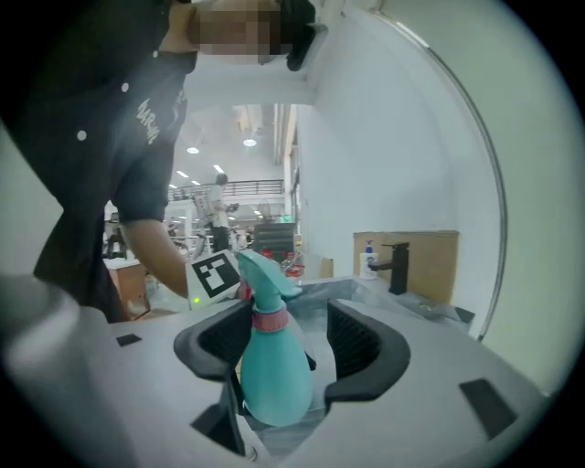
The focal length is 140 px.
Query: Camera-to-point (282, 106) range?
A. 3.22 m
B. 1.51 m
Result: A. 3.22 m
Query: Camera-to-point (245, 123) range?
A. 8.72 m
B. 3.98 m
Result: B. 3.98 m
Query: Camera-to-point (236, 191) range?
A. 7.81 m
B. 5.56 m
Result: B. 5.56 m
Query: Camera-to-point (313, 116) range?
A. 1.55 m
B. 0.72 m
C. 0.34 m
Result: A. 1.55 m
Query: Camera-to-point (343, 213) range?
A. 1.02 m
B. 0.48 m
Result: A. 1.02 m
